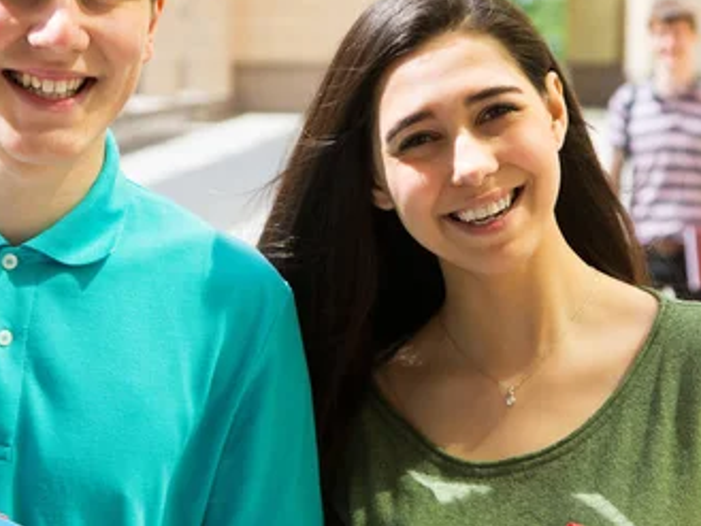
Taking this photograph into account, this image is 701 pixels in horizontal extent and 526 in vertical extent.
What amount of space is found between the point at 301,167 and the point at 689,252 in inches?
207

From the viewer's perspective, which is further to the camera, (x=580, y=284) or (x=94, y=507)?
(x=580, y=284)

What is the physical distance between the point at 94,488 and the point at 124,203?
38 cm

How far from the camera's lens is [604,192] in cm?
249

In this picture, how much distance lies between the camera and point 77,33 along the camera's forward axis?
1.85 m

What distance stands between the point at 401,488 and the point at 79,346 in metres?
0.51

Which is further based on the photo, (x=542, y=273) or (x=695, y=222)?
(x=695, y=222)

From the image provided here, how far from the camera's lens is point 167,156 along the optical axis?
22596mm

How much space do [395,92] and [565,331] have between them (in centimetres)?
43

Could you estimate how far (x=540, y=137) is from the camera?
217 centimetres

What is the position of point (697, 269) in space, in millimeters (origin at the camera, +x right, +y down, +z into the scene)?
(1649, 30, 7289)

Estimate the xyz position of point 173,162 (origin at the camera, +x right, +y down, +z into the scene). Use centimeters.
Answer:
(-247, -140, 2136)

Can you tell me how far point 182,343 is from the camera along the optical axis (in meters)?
1.94

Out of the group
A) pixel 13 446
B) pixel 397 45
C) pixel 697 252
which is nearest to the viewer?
pixel 13 446

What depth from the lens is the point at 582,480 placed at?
2062 millimetres

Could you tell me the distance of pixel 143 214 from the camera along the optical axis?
6.70 feet

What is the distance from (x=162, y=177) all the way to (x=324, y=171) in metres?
16.7

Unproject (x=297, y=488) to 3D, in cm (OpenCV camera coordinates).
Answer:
(-7, 30, 202)

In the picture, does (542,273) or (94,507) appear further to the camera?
(542,273)

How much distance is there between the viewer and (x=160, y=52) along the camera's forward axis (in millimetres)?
28963

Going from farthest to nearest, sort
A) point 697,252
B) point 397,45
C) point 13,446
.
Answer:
1. point 697,252
2. point 397,45
3. point 13,446

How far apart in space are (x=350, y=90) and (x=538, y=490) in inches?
25.1

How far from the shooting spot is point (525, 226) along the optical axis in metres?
2.16
